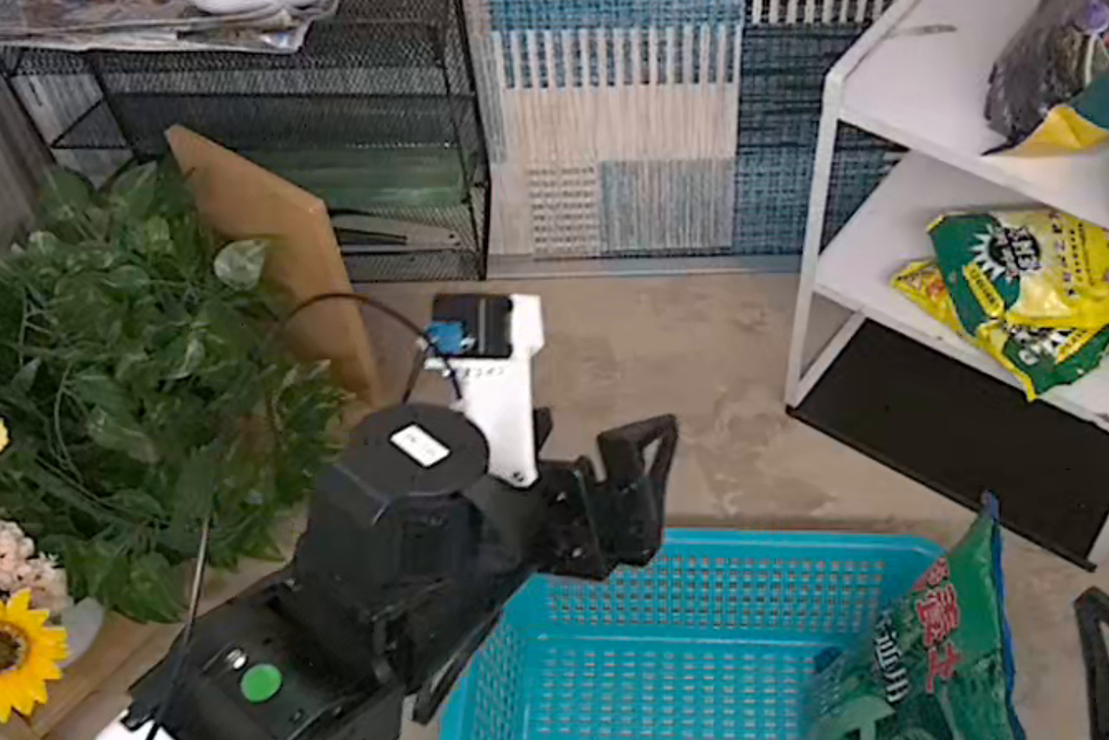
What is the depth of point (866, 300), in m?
0.970
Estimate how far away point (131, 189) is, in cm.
86.5
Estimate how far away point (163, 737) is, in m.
0.472
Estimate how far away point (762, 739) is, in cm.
92.7
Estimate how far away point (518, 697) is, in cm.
93.0
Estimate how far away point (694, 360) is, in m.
1.155
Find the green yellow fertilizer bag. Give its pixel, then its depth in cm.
(1046, 297), 89.8 cm
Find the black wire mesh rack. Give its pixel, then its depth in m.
(373, 113), 1.128 m
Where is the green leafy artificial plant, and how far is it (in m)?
(131, 363), 0.827 m
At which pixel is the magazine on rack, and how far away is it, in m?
(133, 7), 0.912 m
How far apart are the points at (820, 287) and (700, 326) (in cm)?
22.6
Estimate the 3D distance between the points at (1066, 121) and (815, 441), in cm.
41.5
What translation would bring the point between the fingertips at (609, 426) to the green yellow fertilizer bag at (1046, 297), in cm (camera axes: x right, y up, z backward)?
30.6, 8.6, -20.4
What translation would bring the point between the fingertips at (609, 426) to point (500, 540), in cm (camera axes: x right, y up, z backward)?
-4.6, -4.9, 11.7
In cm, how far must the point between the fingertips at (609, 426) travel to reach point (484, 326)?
14.0
